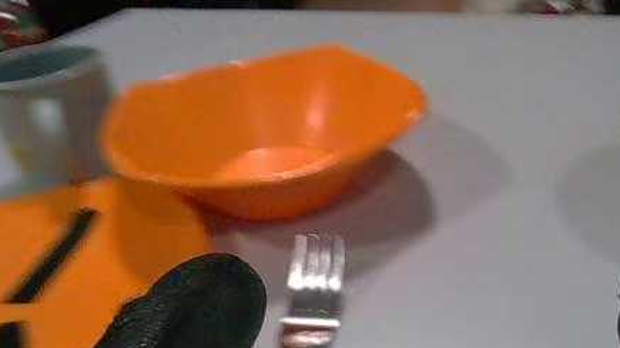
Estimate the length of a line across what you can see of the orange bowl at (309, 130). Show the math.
True size ≈ 17.3 cm
Endpoints: (114, 167), (427, 109)
Size in pixels = √((427 - 114)² + (167 - 109)²) = 318 px
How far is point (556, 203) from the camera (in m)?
0.34
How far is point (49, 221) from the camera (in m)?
0.35
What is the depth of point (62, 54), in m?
0.40
